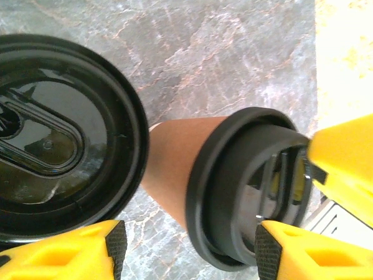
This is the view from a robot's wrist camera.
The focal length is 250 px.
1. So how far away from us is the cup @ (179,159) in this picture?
Approx. 5.0 inches
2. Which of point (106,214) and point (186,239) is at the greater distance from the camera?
Point (186,239)
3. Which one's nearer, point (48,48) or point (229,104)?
Point (48,48)
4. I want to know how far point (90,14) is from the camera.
Approx. 6.1 inches
